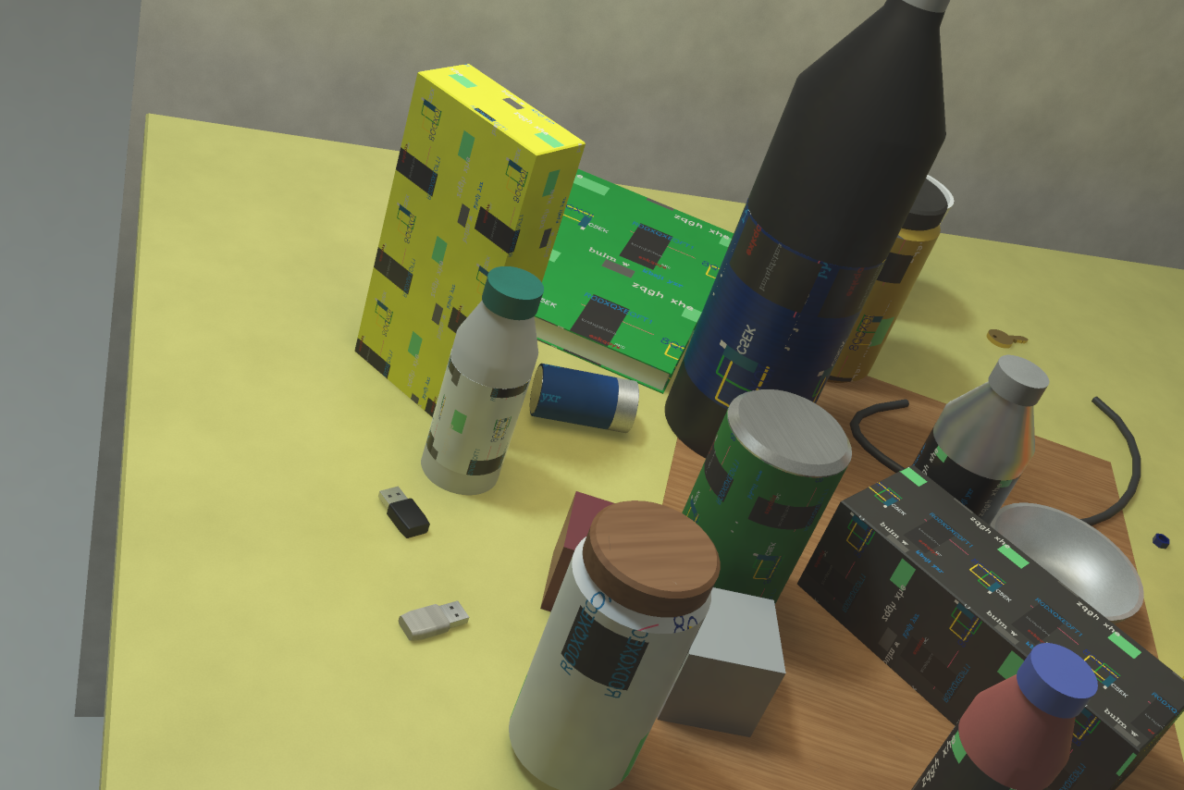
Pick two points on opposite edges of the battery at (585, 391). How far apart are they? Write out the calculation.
True span ≈ 3.2 cm
Endpoints: (579, 423), (589, 372)
Span in pixels = √((589 − 579)² + (423 − 372)²) = 52 px
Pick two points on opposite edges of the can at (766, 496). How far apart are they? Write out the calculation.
True span ≈ 6.4 cm
Endpoints: (703, 465), (817, 522)
Span in pixels = √((817 − 703)² + (522 − 465)²) = 127 px
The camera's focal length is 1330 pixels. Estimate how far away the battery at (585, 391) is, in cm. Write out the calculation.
Distance = focal length × true span ÷ span in pixels = 1330 × 3.2 ÷ 52 = 81.8 cm
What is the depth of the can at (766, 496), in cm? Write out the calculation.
Distance = focal length × true span ÷ span in pixels = 1330 × 6.4 ÷ 127 = 67.0 cm
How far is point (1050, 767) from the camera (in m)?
0.57
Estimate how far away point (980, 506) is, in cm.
76.1
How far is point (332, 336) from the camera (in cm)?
82.2
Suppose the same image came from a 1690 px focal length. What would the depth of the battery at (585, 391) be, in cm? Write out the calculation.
Distance = focal length × true span ÷ span in pixels = 1690 × 3.2 ÷ 52 = 104.0 cm
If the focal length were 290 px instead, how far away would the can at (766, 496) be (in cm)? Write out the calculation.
Distance = focal length × true span ÷ span in pixels = 290 × 6.4 ÷ 127 = 14.6 cm
